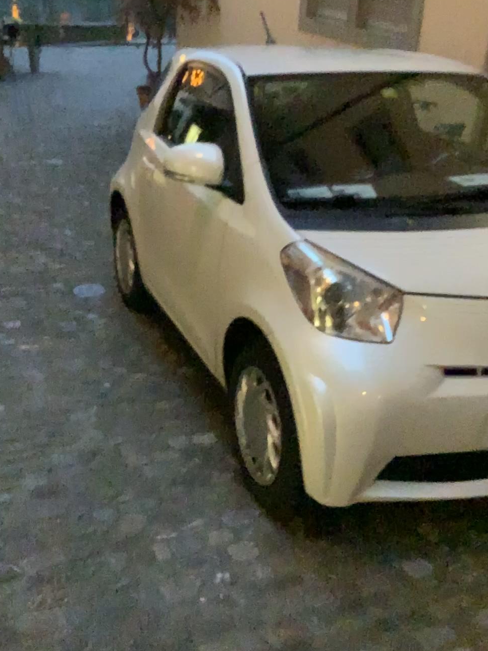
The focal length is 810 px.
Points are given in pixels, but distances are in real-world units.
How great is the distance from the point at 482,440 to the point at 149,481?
3.87 feet

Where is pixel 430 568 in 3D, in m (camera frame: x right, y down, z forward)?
(0.59, 0.77, 2.61)

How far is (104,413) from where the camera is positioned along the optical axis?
3415mm

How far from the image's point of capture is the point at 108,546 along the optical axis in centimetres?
262

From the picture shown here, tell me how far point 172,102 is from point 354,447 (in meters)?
2.22

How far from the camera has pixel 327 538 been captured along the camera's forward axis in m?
2.72

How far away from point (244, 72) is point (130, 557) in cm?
210

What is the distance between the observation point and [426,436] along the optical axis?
2.52 meters

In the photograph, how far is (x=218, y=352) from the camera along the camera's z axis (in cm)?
321

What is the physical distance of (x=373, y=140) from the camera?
433 cm

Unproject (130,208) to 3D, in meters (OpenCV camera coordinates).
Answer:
(-0.59, -0.61, 4.17)

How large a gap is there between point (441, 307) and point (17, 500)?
157 cm

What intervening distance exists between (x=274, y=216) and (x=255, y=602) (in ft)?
4.03

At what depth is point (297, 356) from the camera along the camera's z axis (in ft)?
8.13

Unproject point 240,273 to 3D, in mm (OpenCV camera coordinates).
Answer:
(-12, -184, 2837)

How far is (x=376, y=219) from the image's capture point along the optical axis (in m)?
2.82

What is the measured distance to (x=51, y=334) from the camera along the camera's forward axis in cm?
414
